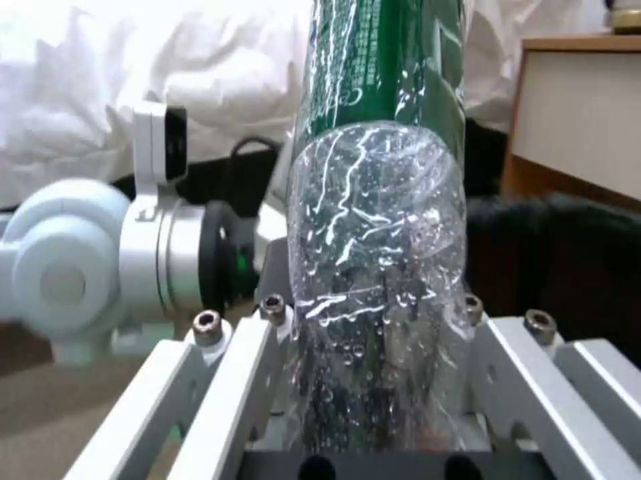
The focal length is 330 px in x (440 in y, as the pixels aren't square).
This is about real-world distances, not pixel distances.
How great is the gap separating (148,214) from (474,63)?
0.563 meters

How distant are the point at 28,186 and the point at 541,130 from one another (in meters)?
0.834

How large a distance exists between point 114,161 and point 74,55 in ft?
0.376

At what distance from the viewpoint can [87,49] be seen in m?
0.415

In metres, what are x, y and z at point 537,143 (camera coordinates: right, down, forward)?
(0.401, -0.139, 0.603)

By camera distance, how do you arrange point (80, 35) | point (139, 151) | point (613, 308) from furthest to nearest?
point (80, 35) → point (139, 151) → point (613, 308)

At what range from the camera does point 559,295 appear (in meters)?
0.219

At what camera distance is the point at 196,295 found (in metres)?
0.241

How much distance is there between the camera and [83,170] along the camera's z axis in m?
0.472

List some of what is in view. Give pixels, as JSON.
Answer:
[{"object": "bottle", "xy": [377, 267]}]

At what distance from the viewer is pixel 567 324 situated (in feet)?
0.723

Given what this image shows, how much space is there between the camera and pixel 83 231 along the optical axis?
0.224 m

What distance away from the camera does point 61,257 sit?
0.715ft

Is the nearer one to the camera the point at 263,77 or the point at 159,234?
the point at 159,234

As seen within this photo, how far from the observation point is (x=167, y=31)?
0.441 m

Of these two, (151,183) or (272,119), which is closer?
(151,183)

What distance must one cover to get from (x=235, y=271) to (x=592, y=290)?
0.235m

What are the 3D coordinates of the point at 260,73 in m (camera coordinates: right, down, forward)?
(-0.097, -0.200, 0.510)
